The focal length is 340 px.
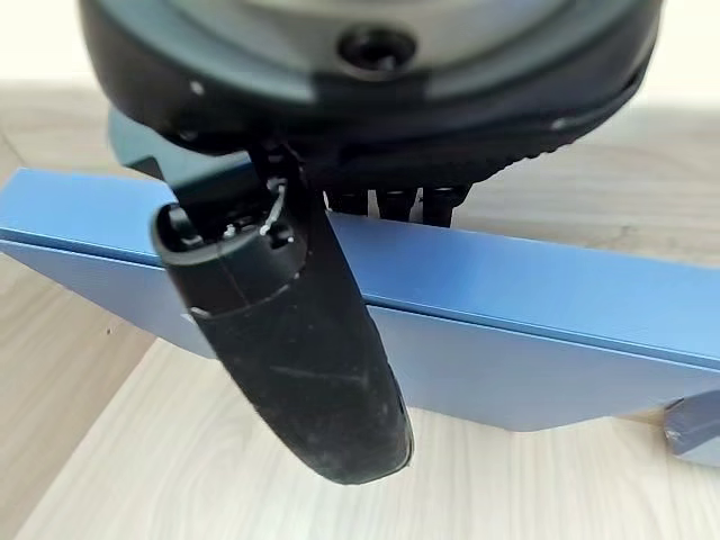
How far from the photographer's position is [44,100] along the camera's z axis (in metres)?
0.174

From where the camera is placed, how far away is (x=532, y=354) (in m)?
0.107

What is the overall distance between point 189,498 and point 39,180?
0.276m

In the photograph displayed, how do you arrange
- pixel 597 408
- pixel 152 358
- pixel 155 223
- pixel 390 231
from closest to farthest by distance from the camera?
pixel 155 223
pixel 390 231
pixel 597 408
pixel 152 358

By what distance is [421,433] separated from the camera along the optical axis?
0.298 metres

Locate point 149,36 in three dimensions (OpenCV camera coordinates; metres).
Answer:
(-0.026, -0.030, 0.042)

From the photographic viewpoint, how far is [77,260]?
12.2 centimetres

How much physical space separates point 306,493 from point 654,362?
275 mm

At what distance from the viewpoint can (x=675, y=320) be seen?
0.294ft

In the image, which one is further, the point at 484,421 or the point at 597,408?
the point at 484,421

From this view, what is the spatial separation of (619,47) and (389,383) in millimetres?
77

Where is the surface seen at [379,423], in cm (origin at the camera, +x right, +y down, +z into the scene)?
(0.6, 3.8, 8.9)

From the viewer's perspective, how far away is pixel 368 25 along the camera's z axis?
42 mm

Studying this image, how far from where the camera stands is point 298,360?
0.070 meters

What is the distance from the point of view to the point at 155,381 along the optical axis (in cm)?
34.8

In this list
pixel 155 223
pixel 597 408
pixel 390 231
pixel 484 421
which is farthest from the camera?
pixel 484 421

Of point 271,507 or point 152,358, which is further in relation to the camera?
point 152,358

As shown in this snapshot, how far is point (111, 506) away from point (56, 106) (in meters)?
0.315

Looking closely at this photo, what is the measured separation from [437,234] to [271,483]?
28.0 cm

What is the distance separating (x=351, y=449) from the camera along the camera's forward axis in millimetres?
92

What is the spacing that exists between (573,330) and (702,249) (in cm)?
14.7

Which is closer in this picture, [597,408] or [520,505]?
[597,408]

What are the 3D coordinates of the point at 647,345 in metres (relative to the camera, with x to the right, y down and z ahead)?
(0.076, 0.017, 0.089)
